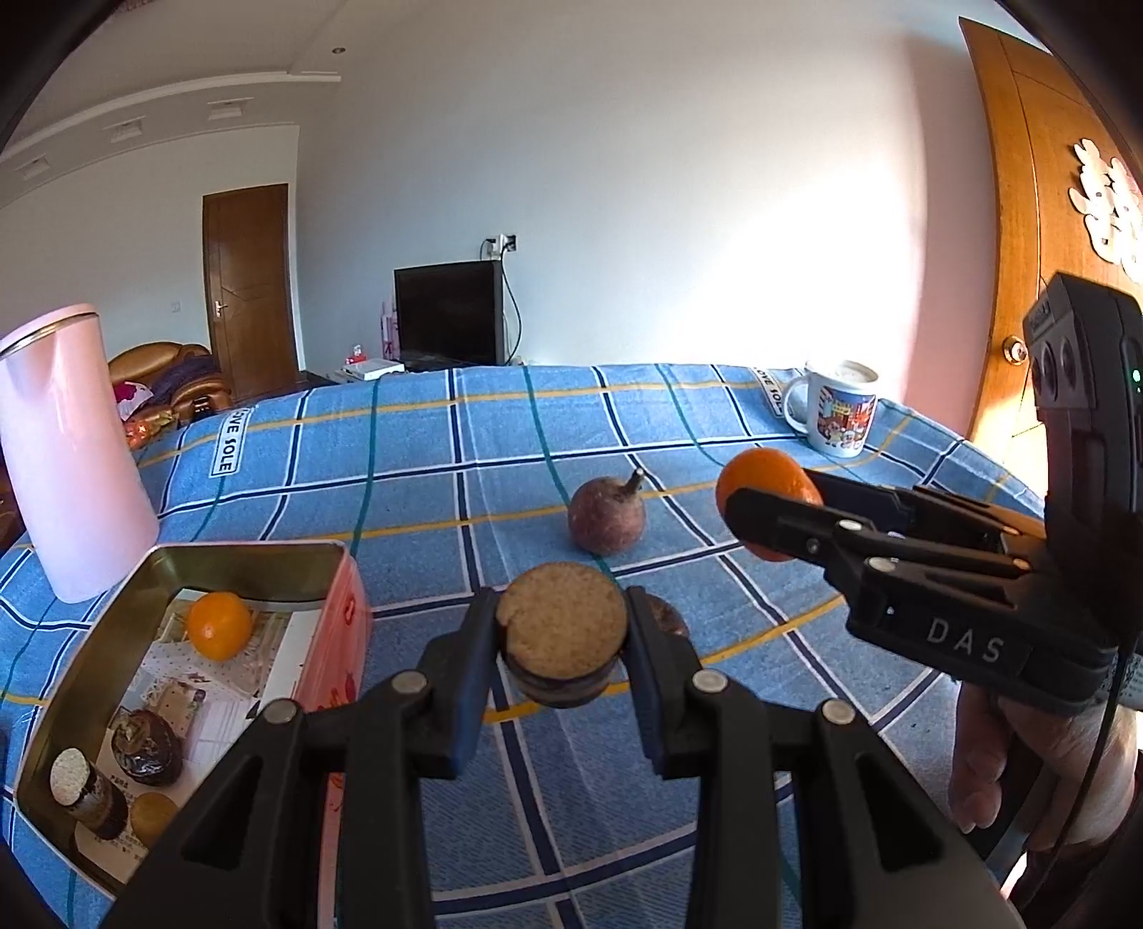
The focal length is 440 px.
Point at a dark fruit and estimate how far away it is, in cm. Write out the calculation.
Location: (605, 511)
Edge pixels: (604, 478), (608, 555)
Apparent span = sqrt((608 - 604)^2 + (555 - 478)^2) = 77 px
Real span ≈ 4.7 cm
Distance from the camera = focal length * real span / apparent span = 440 * 4.7 / 77 = 26.9 cm
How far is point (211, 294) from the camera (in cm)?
273.8
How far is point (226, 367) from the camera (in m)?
3.126
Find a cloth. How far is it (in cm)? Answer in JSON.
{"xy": [557, 827], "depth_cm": 12.3}
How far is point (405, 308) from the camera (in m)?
1.922
